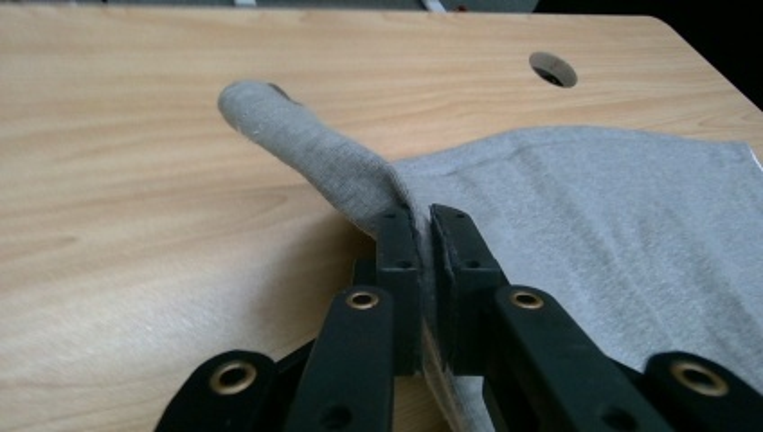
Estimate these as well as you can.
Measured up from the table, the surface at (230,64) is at 0 centimeters.
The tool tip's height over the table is 9 centimeters.
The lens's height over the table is 19 centimeters.
